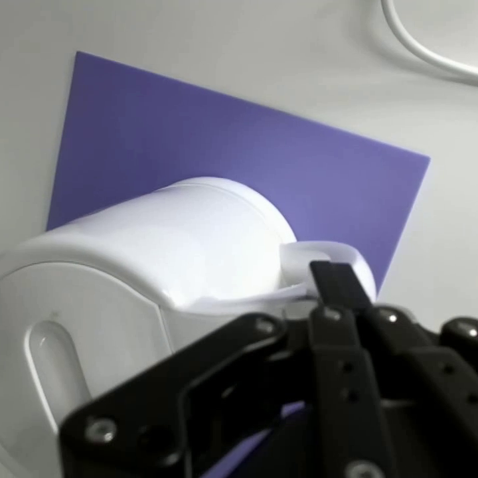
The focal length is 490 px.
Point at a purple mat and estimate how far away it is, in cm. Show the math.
Pixel: (229, 126)
Endpoints: (61, 140), (413, 202)
Size in pixels = √((413 - 61)² + (202 - 140)²) = 357 px
Real size ≈ 26.4 cm
Depth = focal length × real size / size in pixels = 490 × 26.4 / 357 = 36.2 cm
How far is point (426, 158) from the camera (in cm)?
31.3
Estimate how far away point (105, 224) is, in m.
0.208
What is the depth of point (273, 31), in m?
0.320
